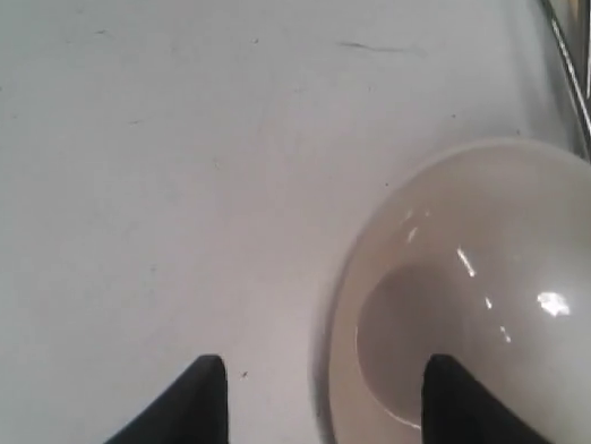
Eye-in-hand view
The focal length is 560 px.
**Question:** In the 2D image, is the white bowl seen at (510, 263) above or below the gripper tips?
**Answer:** above

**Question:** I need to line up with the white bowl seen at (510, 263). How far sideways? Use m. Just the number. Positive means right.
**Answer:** 0.07

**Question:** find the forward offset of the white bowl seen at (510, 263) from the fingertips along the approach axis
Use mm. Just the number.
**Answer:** 91

